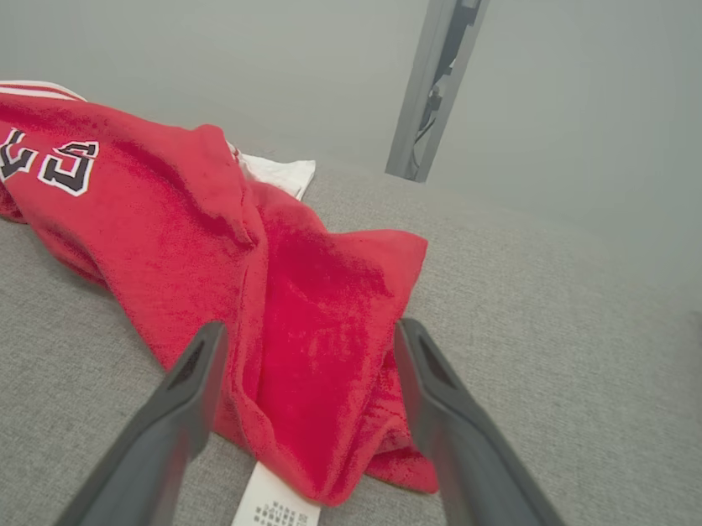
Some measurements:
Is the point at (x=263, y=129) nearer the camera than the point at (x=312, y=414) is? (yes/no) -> no
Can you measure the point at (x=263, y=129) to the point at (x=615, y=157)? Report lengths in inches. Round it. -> I'd say 21 inches.
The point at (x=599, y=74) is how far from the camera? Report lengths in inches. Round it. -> About 24 inches from the camera.
